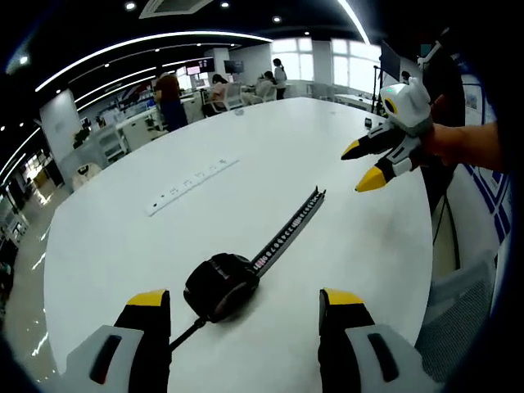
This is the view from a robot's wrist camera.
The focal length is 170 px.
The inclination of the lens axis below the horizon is 40°.
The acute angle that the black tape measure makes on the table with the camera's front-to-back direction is 42°.
